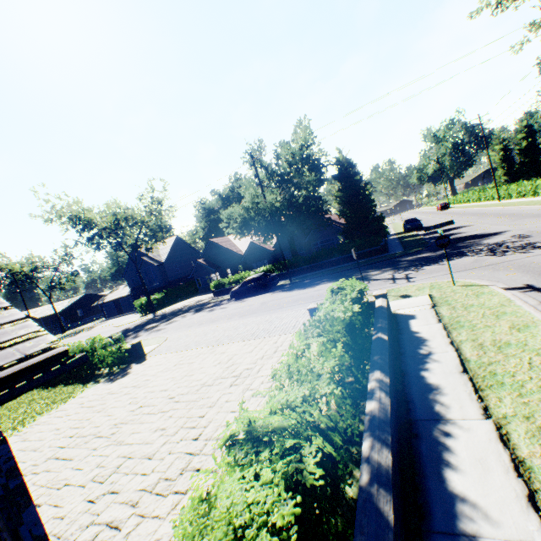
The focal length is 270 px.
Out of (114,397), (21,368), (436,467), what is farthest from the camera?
(114,397)

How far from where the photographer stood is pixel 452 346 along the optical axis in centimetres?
646

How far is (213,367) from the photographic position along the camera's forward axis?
10281 mm

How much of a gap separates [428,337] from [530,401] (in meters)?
2.96

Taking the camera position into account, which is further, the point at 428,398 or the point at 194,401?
the point at 194,401

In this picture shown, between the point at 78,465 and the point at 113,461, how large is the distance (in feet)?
3.79

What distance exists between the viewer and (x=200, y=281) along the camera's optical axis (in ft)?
143

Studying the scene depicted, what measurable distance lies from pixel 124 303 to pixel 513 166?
288ft

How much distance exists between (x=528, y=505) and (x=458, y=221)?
34.7 meters

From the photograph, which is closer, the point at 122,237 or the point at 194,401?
the point at 194,401

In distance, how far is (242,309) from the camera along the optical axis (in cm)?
1955

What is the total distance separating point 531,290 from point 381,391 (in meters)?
7.34

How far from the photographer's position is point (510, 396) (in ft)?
14.7

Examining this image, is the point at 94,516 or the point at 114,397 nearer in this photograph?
the point at 94,516

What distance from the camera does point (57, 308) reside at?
60.8 metres

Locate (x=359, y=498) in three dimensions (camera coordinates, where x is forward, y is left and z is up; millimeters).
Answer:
(2926, -965, -2464)

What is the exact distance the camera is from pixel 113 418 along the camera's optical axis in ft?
28.3

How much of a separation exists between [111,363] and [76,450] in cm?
696

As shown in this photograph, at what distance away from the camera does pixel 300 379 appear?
3820 mm

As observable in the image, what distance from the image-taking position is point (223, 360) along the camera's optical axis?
420 inches

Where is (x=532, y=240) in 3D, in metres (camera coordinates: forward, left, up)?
(13.55, -13.11, 1.50)

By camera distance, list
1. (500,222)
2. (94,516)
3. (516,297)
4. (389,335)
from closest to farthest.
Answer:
(94,516) < (389,335) < (516,297) < (500,222)

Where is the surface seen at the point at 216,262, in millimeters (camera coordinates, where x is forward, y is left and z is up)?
(42969, 8527, 1276)
